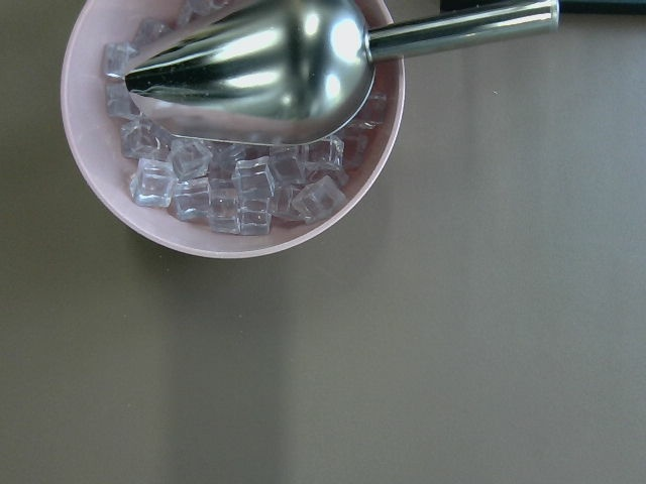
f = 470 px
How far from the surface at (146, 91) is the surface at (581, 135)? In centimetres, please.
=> It's about 31.6 centimetres.
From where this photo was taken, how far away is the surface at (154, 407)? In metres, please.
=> Close to 0.361 metres.
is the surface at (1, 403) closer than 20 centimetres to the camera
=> no
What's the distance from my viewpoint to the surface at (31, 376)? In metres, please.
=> Roughly 0.365 metres.
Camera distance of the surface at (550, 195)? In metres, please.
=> The depth is 0.358 metres.
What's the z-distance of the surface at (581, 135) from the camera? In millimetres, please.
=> Depth: 360 millimetres.
